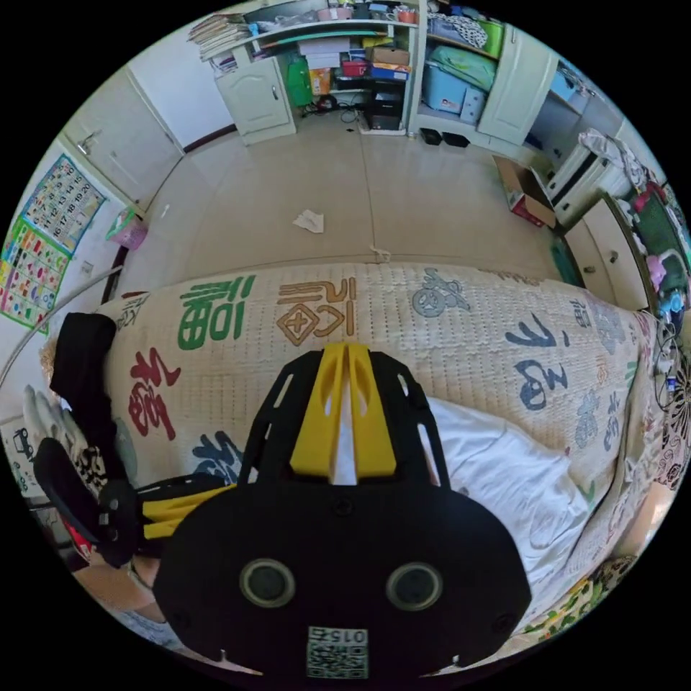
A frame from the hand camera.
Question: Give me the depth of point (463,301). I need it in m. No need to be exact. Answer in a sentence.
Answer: Measured from the camera, point (463,301) is 0.19 meters away.

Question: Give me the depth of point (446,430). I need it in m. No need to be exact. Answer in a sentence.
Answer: Measured from the camera, point (446,430) is 0.15 meters away.

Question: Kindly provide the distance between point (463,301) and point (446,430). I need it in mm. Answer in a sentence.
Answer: Taking depth into account, point (463,301) and point (446,430) are 130 millimeters apart.

